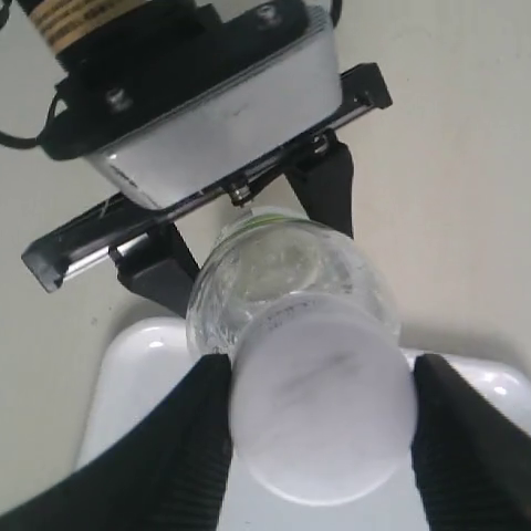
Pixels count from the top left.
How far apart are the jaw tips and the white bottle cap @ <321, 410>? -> 23 millimetres
